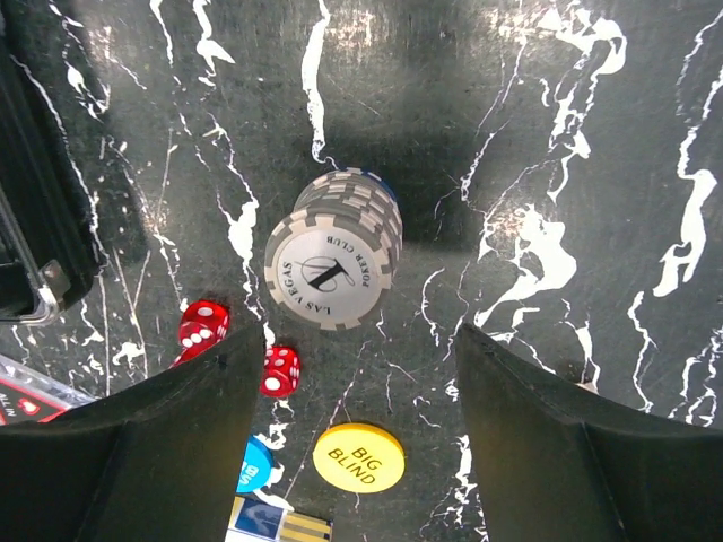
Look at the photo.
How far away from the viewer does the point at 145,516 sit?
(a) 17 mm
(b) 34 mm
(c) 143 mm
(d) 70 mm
d
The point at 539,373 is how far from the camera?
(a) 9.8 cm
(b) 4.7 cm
a
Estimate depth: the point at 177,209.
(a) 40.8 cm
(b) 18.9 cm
b
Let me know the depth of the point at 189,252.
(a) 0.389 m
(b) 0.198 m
b
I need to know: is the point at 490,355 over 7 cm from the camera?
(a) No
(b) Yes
b
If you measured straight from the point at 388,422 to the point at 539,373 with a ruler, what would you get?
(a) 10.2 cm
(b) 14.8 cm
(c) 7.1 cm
b
